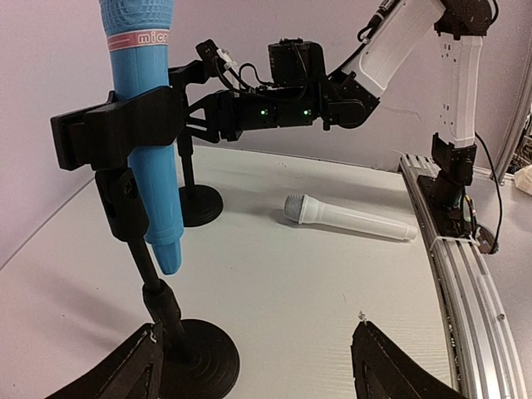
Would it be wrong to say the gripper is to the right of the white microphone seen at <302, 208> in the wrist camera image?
Yes.
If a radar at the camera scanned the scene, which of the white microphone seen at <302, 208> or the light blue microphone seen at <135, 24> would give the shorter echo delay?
The light blue microphone.
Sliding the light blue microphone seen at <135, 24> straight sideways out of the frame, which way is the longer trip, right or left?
Right.
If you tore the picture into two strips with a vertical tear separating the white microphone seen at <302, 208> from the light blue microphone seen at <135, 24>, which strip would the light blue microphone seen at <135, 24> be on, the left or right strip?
Left.
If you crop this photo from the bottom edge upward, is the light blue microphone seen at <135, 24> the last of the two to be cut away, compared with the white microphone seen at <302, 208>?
Yes.
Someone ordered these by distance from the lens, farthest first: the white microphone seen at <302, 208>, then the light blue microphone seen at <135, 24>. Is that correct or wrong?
Correct.
